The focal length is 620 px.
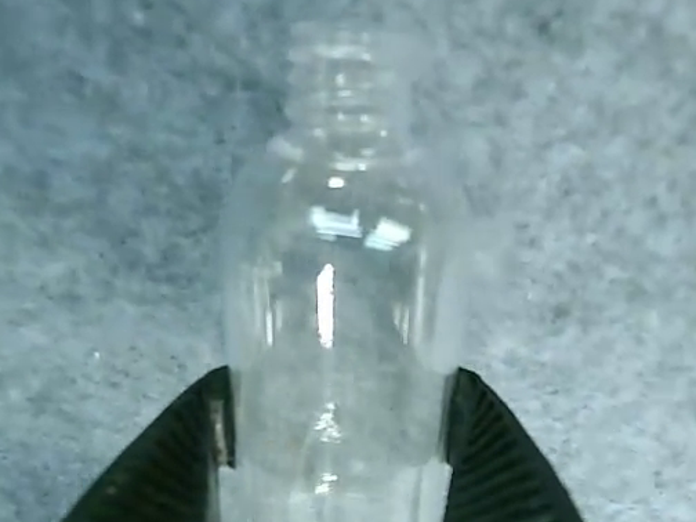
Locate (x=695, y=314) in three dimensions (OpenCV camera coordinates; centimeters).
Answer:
(7.0, 1.1, 12.5)

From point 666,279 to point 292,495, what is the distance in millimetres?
91

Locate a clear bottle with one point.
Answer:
(336,261)

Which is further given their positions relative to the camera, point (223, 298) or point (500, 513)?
point (223, 298)

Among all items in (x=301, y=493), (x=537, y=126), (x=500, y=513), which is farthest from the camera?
(x=301, y=493)

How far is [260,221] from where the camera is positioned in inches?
4.59

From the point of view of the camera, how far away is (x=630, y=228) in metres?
0.118

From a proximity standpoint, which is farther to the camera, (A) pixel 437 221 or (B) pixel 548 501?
(A) pixel 437 221

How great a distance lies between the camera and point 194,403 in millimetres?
110

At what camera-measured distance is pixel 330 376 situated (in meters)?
0.126

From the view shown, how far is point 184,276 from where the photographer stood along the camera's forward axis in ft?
0.427

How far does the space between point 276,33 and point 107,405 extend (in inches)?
3.70

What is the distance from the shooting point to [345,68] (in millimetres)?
108

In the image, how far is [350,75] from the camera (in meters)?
0.107

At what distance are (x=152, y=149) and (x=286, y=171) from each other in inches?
1.06

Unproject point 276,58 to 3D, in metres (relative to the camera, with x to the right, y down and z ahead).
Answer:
(-0.012, -0.035, 0.109)

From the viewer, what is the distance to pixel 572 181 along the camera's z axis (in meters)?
0.115

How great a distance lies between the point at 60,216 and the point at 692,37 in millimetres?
120
